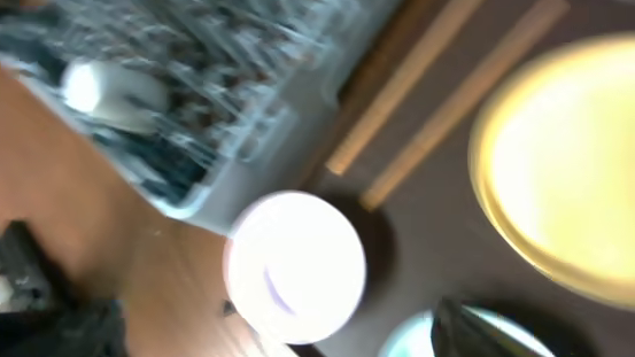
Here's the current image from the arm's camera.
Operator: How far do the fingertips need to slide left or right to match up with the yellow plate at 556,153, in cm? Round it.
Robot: Right 22 centimetres
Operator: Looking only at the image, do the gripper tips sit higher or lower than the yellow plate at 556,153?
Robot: Lower
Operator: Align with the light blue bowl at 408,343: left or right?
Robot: Right
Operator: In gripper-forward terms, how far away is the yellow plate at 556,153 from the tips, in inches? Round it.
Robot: 8 inches
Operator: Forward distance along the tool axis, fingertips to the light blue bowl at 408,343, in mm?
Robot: 144 millimetres
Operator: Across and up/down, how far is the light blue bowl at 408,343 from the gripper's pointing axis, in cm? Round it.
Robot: Right 10 centimetres, down 16 centimetres
